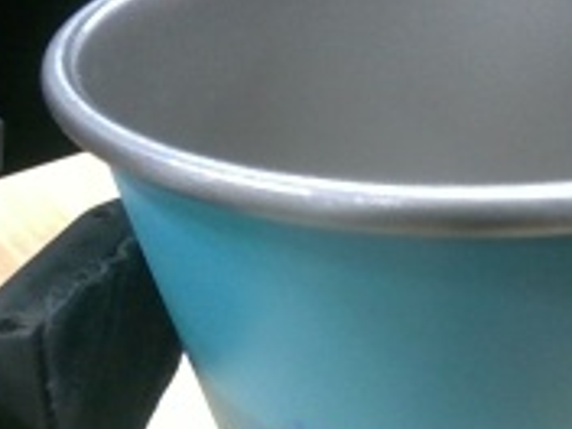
So how far away from us is point (281, 60) in this picture, in millimetres? Number only.
Answer: 111
Determine whether point (443, 95) is positioned farther from the camera than point (180, 73).
Answer: Yes.
The cup located at (476, 277) and point (157, 398): which one is nearer to the camera?
Answer: cup located at (476, 277)
Guess how far point (102, 316) is from the lens. Report lengths in millimetres. Number only.
Answer: 78
How far off is point (420, 60) from whoever took this picture, in millimetres? Number only.
Answer: 121
Along the viewing direction, how far away is point (407, 43), in millimetres? Number only.
Answer: 120
